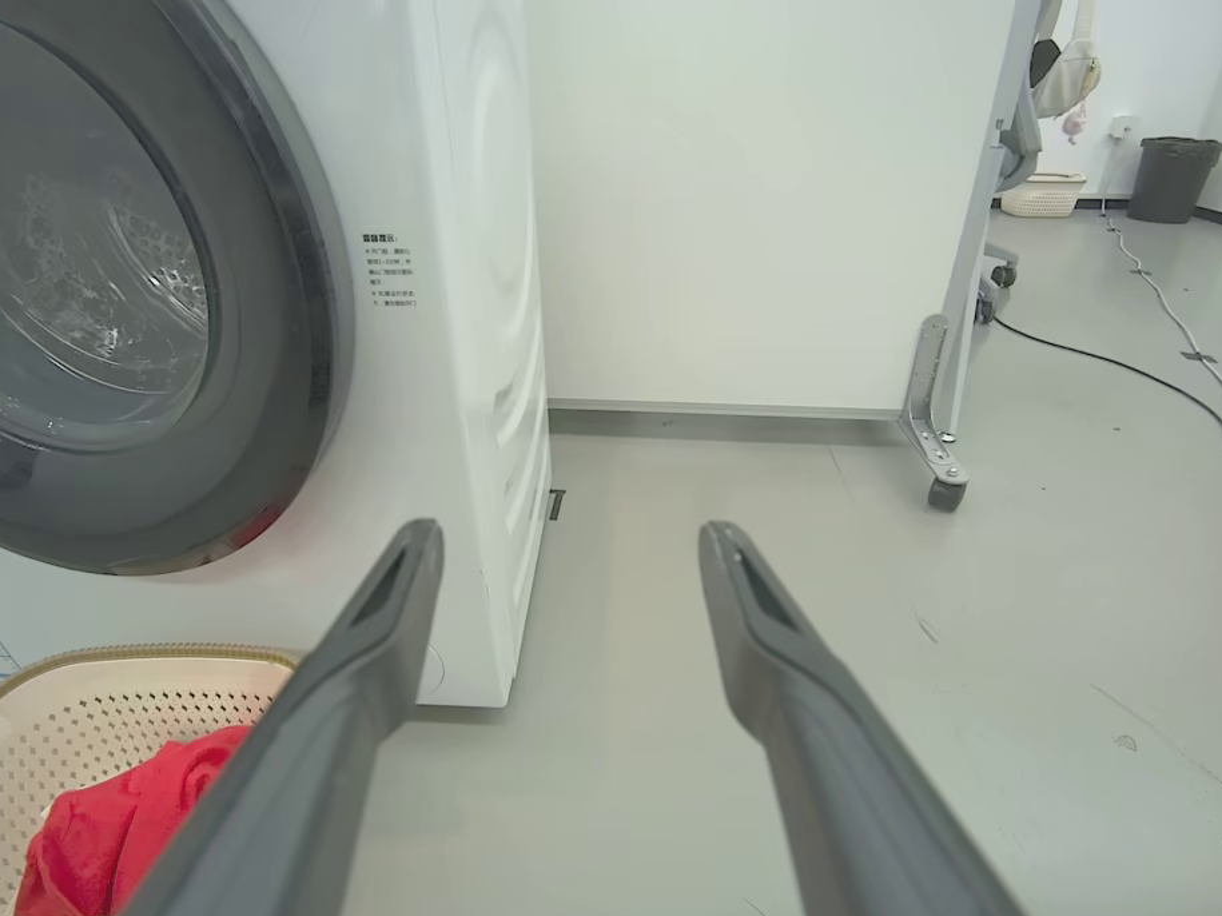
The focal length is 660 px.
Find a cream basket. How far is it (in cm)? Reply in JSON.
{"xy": [23, 708], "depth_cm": 51.9}
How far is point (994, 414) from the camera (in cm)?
111.9
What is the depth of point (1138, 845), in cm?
49.0
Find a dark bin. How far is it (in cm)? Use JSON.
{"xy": [1174, 172], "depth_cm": 223.1}
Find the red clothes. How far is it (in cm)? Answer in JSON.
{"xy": [119, 827], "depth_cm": 42.9}
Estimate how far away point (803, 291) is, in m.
0.910
